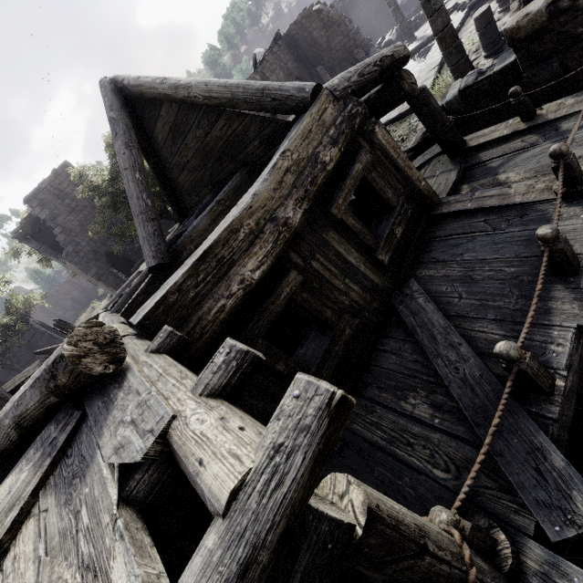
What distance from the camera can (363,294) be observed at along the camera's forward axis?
4.71m

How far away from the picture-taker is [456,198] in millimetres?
5477

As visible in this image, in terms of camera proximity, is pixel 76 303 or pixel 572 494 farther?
pixel 76 303

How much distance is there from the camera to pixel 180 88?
5508 millimetres

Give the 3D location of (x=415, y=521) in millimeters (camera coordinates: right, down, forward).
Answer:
(821, 1521, 1931)

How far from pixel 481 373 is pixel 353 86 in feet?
15.2

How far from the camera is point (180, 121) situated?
6555 mm

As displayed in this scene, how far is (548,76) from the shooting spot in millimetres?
6064

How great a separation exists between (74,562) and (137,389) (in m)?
0.92

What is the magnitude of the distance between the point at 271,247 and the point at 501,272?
3.21 metres

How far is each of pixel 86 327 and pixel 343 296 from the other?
3.30m

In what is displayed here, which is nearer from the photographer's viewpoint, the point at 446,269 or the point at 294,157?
the point at 294,157

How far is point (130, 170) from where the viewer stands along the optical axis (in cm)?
572

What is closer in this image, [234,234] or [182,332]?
[182,332]

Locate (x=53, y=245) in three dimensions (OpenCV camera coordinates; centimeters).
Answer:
(-2032, -388, 2495)

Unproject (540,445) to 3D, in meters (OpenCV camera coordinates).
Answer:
(2.26, 1.40, 2.65)

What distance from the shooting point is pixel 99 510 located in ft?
5.22

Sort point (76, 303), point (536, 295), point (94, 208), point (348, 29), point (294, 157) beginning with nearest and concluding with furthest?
point (536, 295) < point (294, 157) < point (94, 208) < point (348, 29) < point (76, 303)

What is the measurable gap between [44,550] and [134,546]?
2.48ft

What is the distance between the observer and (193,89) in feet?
17.5

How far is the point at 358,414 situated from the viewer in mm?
4211

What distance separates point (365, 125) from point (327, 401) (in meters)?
4.82

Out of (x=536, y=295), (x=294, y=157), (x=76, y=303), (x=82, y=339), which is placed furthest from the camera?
(x=76, y=303)
